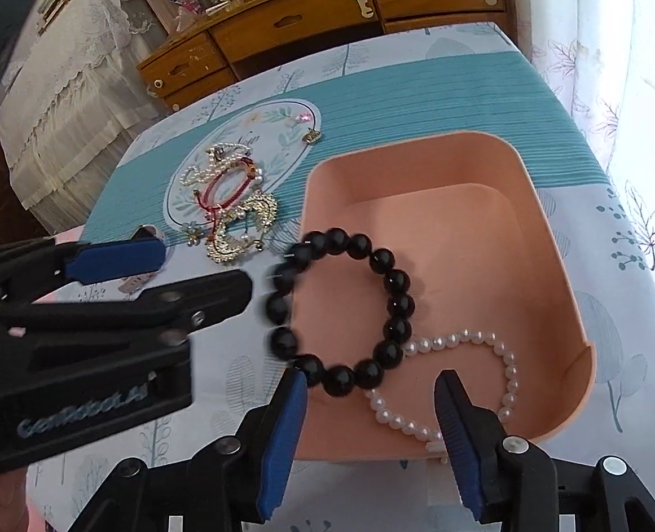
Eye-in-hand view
Measured in 3D, the distance from pixel (551,121) to pixel (296,273) is 245mm.
Measured in 3D, the distance from pixel (501,232) to pixel (123,378) is 203mm.
Measured in 3D, the distance from pixel (403,264) to pixel (195,262) is 184mm.
